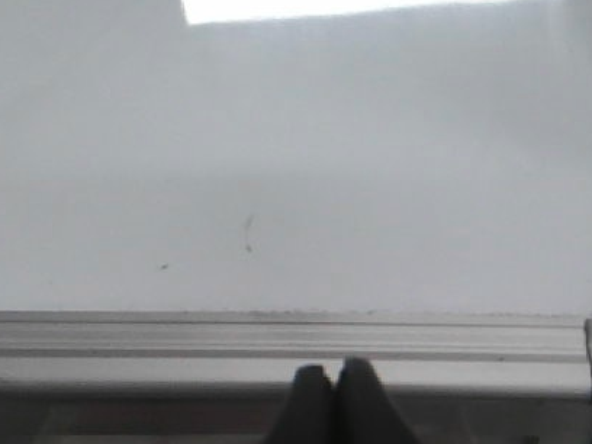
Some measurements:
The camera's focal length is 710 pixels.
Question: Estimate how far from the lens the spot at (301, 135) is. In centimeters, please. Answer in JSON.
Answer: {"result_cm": 19.0}

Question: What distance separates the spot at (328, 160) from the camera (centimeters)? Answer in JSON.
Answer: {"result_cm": 18.8}

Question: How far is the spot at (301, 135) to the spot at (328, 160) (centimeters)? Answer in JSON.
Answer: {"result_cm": 1.0}

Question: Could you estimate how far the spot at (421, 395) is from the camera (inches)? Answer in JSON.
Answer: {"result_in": 6.9}

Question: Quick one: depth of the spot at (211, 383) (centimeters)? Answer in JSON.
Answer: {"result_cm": 17.6}

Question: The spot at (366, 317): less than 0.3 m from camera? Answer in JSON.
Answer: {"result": true}

